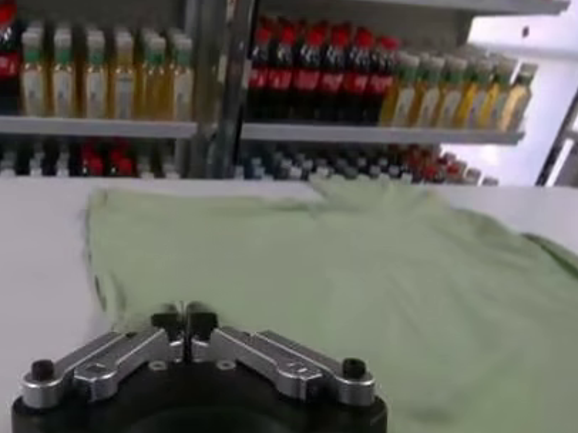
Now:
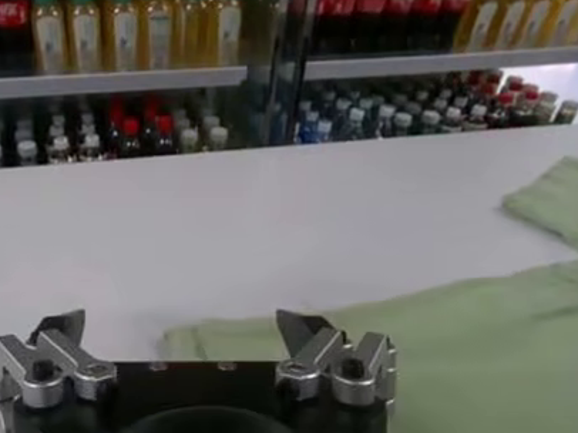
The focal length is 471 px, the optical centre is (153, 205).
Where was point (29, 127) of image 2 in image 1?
[12, 158]
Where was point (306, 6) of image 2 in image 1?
[242, 77]
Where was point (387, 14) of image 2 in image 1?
[319, 91]
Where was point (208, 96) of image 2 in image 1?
[175, 150]
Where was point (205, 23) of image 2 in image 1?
[165, 87]
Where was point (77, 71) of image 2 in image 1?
[54, 116]
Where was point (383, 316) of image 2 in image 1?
[175, 279]
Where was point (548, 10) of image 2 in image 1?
[460, 99]
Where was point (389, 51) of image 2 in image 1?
[323, 121]
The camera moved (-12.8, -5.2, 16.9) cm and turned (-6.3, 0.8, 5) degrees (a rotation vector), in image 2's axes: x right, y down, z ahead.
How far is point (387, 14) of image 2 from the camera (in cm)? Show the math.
Match in image 1: (319, 91)
Lens distortion: small
With the camera's turn undone = (319, 91) rotated by (6.3, -0.8, -5) degrees = (304, 21)
Parallax in x = 304 - 387 = -83 px
Pixels from centre = 304 - 153 = 151 px
Depth = (focal length * move right - pixels from centre * move ahead) / parallax = (471 * (-12.8) - 151 * 16.9) / (-83) = (-6028.8 - 2551.9) / (-83) = -8580.7 / (-83) = 103.4 cm
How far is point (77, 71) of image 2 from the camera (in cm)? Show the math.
Match in image 1: (54, 116)
Lens distortion: small
With the camera's turn undone = (54, 116) rotated by (6.3, -0.8, -5) degrees = (34, 70)
Parallax in x = 34 - 77 = -43 px
Pixels from centre = 34 - 153 = -119 px
Depth = (focal length * move right - pixels from centre * move ahead) / parallax = (471 * (-12.8) - (-119) * 16.9) / (-43) = (-6028.8 - (-2011.1)) / (-43) = -4017.7 / (-43) = 93.4 cm
